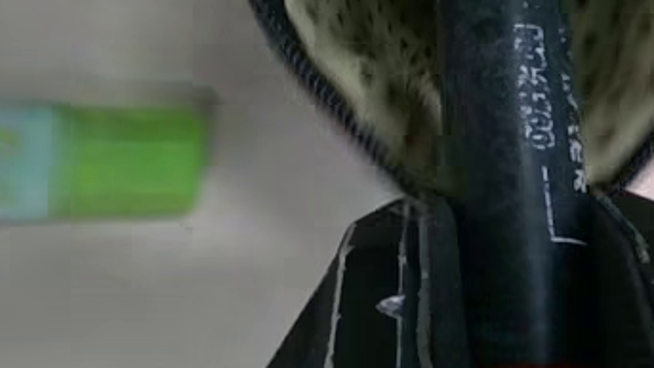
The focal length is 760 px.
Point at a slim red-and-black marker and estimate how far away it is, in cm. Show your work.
Location: (506, 67)
Edge pixels: (443, 59), (568, 47)
Apparent size = sqrt((568 - 443)^2 + (59 - 47)^2) = 126 px
Real size ≈ 1.7 cm
Distance = focal length * real size / apparent size = 760 * 1.7 / 126 = 10.3 cm
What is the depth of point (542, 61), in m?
0.100
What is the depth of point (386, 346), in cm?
6.6
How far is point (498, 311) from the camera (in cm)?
8.7
